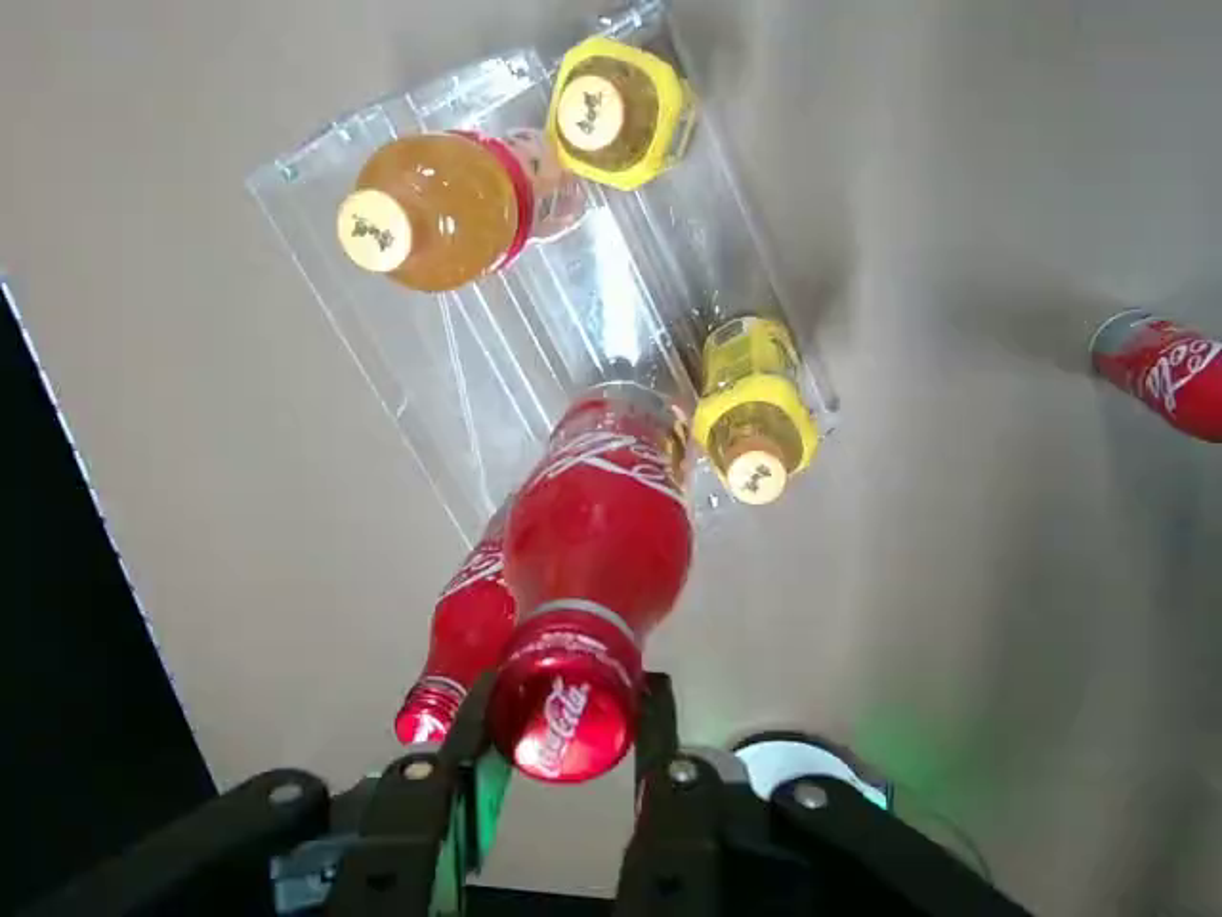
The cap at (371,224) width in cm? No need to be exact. 3 centimetres
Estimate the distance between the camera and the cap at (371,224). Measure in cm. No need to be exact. 26 centimetres
